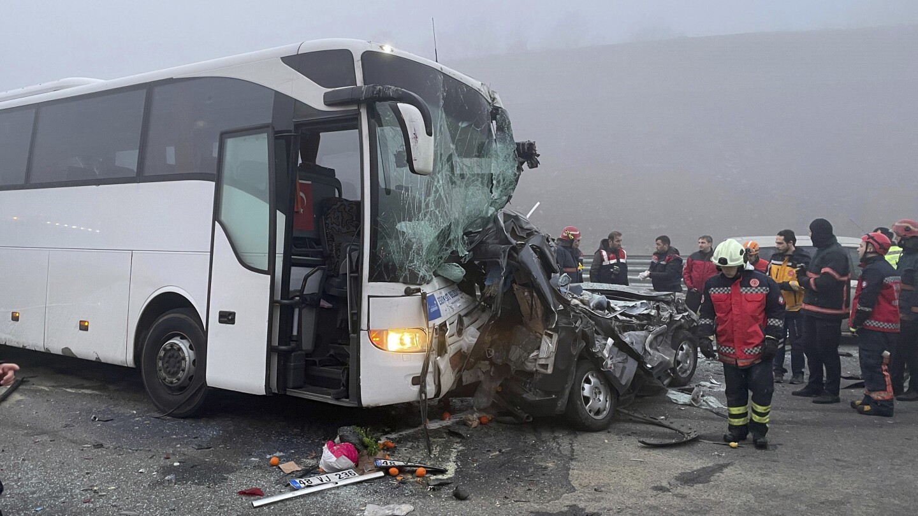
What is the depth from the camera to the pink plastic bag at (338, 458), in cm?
480.5
